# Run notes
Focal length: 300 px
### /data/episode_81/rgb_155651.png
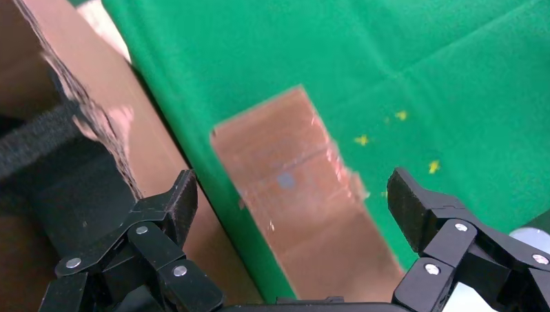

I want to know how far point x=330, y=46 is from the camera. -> It's about 37.5 cm away.
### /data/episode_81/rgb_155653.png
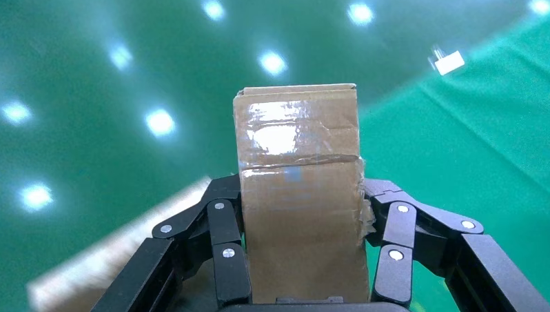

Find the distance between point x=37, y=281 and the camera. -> Maybe 57.4 cm.
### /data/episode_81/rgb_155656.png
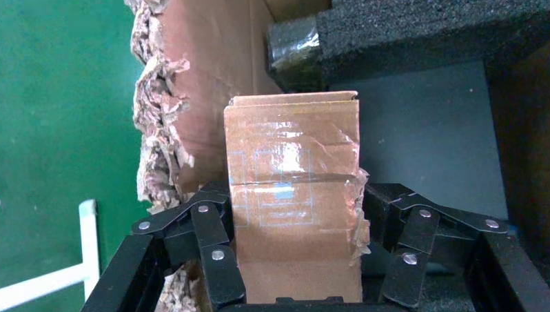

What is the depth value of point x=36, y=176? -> It's 41.0 cm away.
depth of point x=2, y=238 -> 42.5 cm.
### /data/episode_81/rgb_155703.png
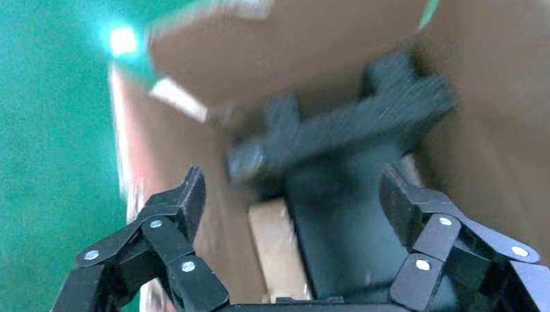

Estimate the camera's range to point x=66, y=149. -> The camera is 49.4 cm from point x=66, y=149.
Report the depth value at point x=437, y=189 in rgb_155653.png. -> About 59.0 cm from the camera.
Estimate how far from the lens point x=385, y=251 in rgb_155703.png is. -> Somewhere near 36.6 cm.
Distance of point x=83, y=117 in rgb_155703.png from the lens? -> Roughly 49.4 cm.
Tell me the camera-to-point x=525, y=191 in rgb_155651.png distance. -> I'd say 39.1 cm.
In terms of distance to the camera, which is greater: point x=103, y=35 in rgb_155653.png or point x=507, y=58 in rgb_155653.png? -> Probably point x=103, y=35 in rgb_155653.png.
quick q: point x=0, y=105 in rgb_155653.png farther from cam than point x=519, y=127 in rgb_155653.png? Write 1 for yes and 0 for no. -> 1
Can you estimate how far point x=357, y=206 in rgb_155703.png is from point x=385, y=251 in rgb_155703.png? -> roughly 6.4 cm
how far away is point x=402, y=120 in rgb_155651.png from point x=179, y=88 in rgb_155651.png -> Around 27.9 cm.
